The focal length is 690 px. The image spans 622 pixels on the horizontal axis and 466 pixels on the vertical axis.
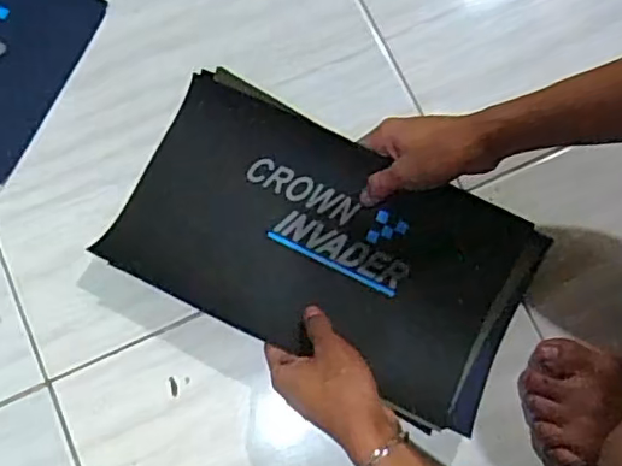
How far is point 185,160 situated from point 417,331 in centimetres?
25.7

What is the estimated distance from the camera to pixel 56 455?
57.2 centimetres

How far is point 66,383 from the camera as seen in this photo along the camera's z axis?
58.8 centimetres

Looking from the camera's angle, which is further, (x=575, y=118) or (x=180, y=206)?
(x=180, y=206)

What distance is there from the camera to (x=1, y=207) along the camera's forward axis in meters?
0.617

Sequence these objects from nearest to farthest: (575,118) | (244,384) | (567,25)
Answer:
1. (575,118)
2. (244,384)
3. (567,25)

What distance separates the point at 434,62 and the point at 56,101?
358 millimetres

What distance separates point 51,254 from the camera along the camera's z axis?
608 millimetres

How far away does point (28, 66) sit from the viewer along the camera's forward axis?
0.658 meters

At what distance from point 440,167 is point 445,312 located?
0.443 feet

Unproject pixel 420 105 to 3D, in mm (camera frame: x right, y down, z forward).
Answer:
(104, -122, 651)

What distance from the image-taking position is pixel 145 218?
610mm

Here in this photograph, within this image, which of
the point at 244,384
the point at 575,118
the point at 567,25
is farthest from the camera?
the point at 567,25

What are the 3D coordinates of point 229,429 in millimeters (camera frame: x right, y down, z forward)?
(-68, 164, 573)

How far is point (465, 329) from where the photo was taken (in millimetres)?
584

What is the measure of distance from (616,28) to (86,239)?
1.790 ft

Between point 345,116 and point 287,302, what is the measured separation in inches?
7.17

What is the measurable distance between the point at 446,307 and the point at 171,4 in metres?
0.388

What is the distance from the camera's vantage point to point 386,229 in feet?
1.978

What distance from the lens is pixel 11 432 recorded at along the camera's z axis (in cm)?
57.6

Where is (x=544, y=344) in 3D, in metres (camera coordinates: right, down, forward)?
(0.199, 0.096, 0.585)

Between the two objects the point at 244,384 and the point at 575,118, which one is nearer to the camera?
the point at 575,118
